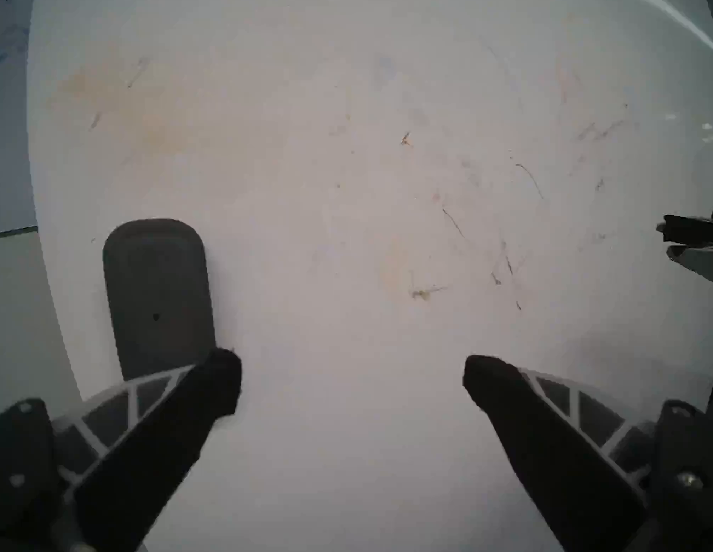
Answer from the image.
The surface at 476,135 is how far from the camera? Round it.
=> 30 centimetres
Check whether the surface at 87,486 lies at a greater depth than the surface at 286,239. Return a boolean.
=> false
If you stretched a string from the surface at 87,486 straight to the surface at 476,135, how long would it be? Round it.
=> 34 centimetres
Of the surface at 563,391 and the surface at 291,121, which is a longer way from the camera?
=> the surface at 291,121
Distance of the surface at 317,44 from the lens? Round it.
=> 23 centimetres
